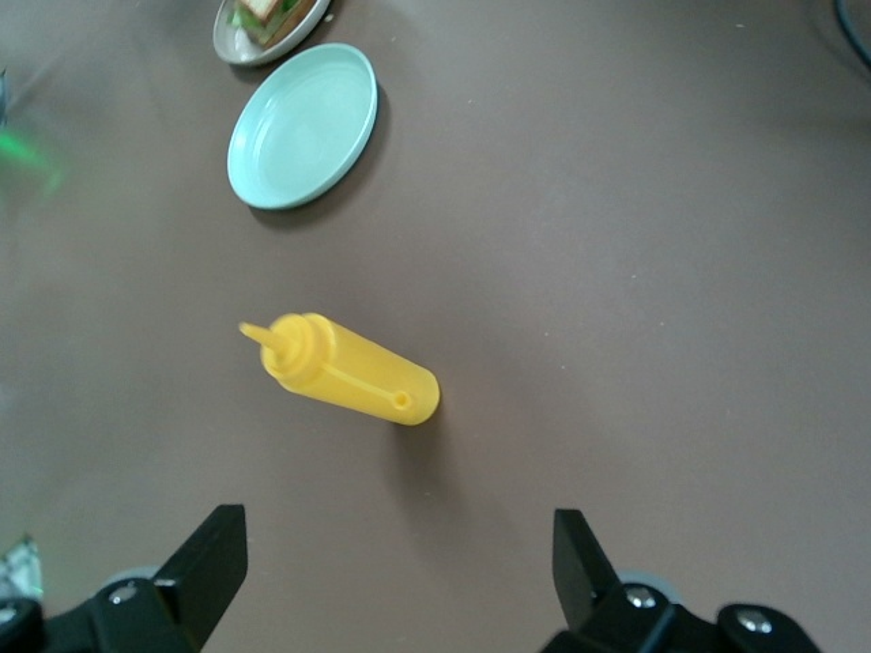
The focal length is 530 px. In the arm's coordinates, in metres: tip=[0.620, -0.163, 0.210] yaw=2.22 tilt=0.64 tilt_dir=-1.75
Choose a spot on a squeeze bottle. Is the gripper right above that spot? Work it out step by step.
Squeeze bottle: at (351, 369)
Going straight down, the gripper lands at: (565, 515)
Gap right in the picture ≈ -0.092 m
Gap up in the picture ≈ 0.084 m
Picture right, in the arm's axes = (cos(yaw), sin(yaw)) = (cos(2.22), sin(2.22)) = (-0.605, 0.797)
Picture up, in the arm's axes = (-sin(yaw), cos(yaw)) = (-0.797, -0.605)
Move = gap right × picture right + gap up × picture up = -0.092 × (-0.605, 0.797) + 0.084 × (-0.797, -0.605) = (-0.011, -0.124) m
Goal = tip + move = (0.620, -0.163) + (-0.011, -0.124) = (0.609, -0.287) m
Length of the move = √((-0.011)² + (-0.124)²) = 0.124 m
Lined up (within 0.02 m)? 0.124 ≥ 0.02, so no
